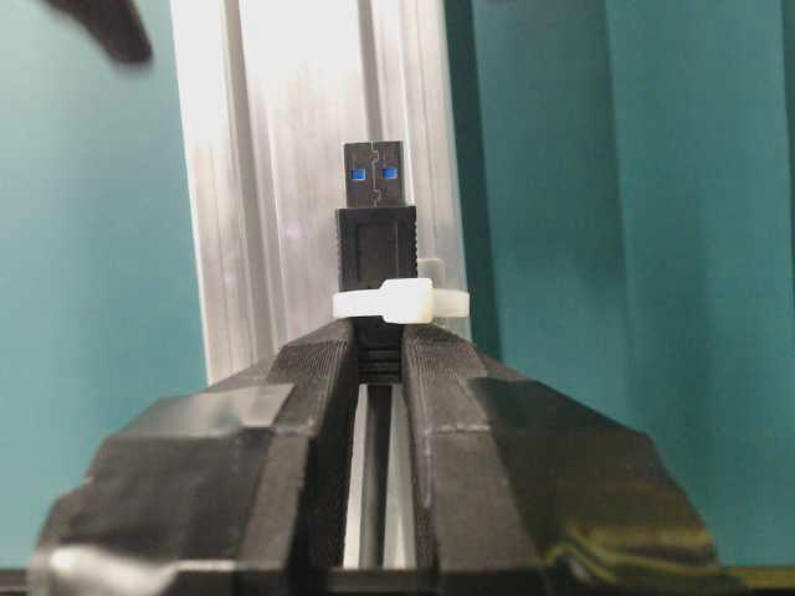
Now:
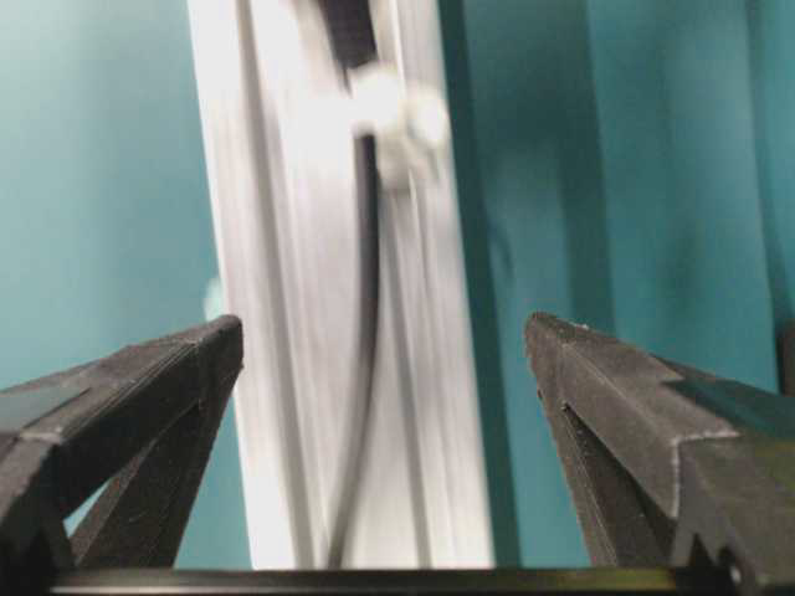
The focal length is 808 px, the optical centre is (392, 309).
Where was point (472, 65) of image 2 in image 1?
[504, 224]
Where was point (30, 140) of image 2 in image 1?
[20, 293]
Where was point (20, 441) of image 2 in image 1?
on the gripper
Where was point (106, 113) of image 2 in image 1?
[103, 266]
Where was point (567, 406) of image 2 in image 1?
on the gripper
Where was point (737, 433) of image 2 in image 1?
on the gripper
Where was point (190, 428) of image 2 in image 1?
on the gripper
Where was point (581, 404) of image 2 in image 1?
on the gripper
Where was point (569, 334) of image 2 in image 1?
on the gripper
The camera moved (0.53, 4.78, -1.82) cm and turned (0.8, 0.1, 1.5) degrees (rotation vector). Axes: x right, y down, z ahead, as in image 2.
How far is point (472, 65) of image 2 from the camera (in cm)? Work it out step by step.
In image 1: (504, 224)
Lens distortion: small
Without the rotation = (504, 224) rotated by (-0.8, -0.1, -1.5) degrees = (500, 233)
Disparity in y = 233 - 65 = 168 px
Pixels from centre = 233 - 309 = -76 px
Depth = (focal length · move down - pixels from centre · move ahead) / disparity = (808 · 4.78 - (-76) · (-1.82)) / 168 = (3862.24 - 138.32) / 168 = 3723.92 / 168 = 22.2 cm
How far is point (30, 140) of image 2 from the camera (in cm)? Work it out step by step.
In image 1: (20, 293)
Lens distortion: small
Without the rotation = (20, 293) rotated by (-0.8, -0.1, -1.5) degrees = (18, 314)
Disparity in y = 314 - 140 = 174 px
Pixels from centre = 314 - 309 = 5 px
Depth = (focal length · move down - pixels from centre · move ahead) / disparity = (808 · 4.78 - 5 · (-1.82)) / 174 = (3862.24 - (-9.1)) / 174 = 3871.34 / 174 = 22.2 cm
